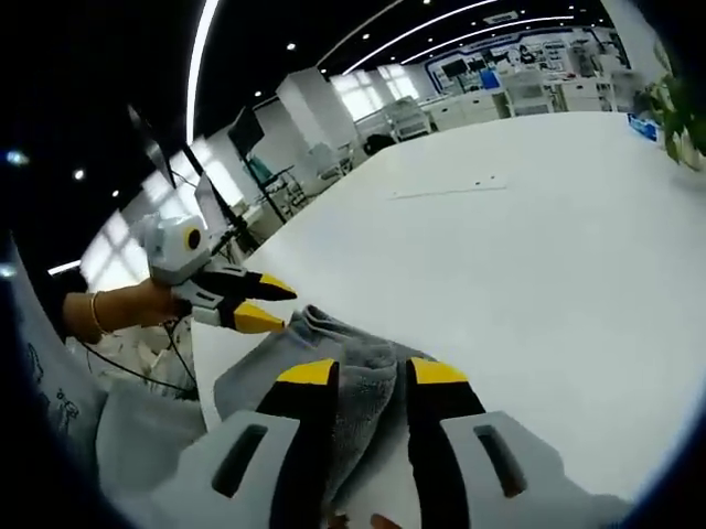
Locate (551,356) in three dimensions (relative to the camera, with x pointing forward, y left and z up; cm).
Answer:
(12.4, -14.2, -7.6)

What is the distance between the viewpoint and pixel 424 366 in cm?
9.3

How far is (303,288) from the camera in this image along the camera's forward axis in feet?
1.28

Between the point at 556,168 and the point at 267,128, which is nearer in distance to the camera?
the point at 556,168

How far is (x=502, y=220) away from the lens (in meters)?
0.27

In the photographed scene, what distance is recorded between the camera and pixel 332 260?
1.370ft

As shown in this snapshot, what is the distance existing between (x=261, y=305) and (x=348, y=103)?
5819 mm

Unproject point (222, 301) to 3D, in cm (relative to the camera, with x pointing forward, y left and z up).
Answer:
(20.9, 14.9, -4.6)

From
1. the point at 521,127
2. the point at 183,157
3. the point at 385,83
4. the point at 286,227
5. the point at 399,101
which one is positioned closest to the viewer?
the point at 521,127

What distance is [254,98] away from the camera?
378.9 cm

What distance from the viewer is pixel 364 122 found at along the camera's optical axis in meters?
2.75

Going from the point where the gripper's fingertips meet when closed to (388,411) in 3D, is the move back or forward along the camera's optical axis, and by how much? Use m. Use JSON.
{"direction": "forward", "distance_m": 0.033}

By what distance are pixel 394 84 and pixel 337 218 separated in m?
6.97

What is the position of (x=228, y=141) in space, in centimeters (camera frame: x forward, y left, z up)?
(403.5, 298.6, 253.5)

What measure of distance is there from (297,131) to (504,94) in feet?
14.55

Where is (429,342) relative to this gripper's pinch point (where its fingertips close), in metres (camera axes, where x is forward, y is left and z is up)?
(0.071, -0.048, -0.022)

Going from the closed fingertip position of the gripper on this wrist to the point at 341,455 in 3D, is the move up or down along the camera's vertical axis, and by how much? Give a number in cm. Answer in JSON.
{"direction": "down", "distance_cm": 9.1}

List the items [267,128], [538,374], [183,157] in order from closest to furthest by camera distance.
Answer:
[538,374], [183,157], [267,128]

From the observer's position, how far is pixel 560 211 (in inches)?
8.71

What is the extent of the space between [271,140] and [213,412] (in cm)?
535.7

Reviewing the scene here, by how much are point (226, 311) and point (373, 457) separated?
0.19m

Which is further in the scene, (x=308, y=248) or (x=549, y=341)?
(x=308, y=248)

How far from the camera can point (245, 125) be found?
5.135ft

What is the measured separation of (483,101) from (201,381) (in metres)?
2.88

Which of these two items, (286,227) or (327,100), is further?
(327,100)

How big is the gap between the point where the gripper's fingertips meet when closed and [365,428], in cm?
7.0

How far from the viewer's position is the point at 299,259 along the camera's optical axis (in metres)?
0.50
